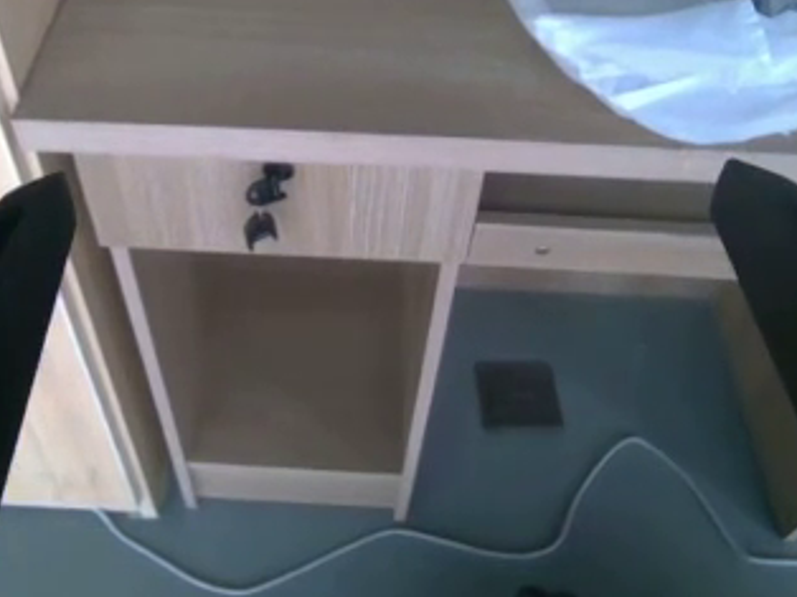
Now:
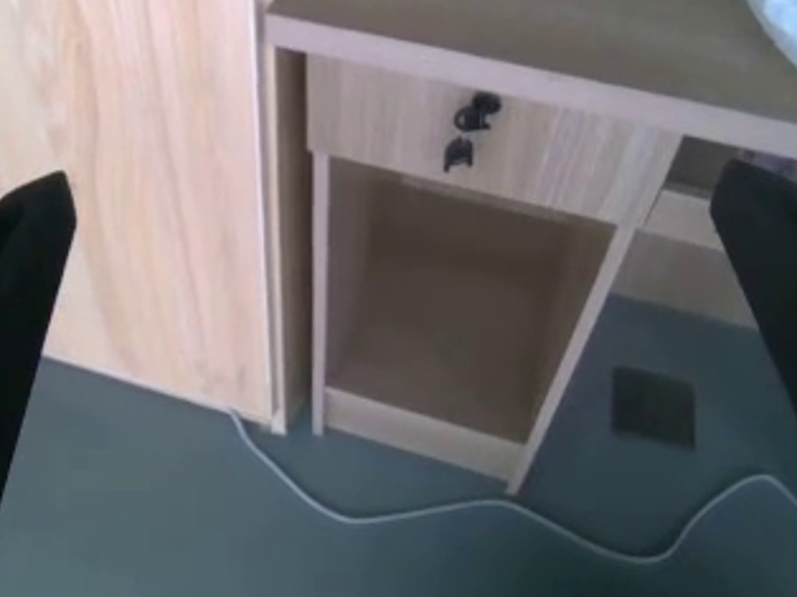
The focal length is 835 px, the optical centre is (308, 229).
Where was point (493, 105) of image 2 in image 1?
[286, 172]
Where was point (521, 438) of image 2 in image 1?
[396, 468]
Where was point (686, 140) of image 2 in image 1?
[488, 176]
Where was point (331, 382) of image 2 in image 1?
[191, 457]
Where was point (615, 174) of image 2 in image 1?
[426, 217]
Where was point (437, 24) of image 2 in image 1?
[207, 97]
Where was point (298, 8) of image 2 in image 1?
[48, 108]
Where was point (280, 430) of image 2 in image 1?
[150, 514]
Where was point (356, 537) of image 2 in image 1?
out of view
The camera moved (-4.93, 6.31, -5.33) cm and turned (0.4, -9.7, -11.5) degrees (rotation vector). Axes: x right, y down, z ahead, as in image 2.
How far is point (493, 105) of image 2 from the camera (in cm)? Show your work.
Match in image 1: (286, 172)
Lens distortion: small
Without the rotation = (286, 172) rotated by (-0.4, 9.7, 11.5) degrees = (439, 188)
Shift in y = 188 - 105 = 83 px
Pixels from centre = 188 - 229 = -41 px
Depth = (focal length * move down - pixels from centre * move ahead) / shift = (835 * 6.31 - (-41) * (-5.33)) / 83 = (5268.85 - 218.53) / 83 = 5050.32 / 83 = 60.8 cm
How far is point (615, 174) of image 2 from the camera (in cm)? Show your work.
Match in image 1: (426, 217)
Lens distortion: small
Without the rotation = (426, 217) rotated by (-0.4, 9.7, 11.5) degrees = (574, 262)
Shift in y = 262 - 174 = 88 px
Pixels from centre = 262 - 229 = 33 px
Depth = (focal length * move down - pixels from centre * move ahead) / shift = (835 * 6.31 - 33 * (-5.33)) / 88 = (5268.85 - (-175.89)) / 88 = 5444.74 / 88 = 61.9 cm
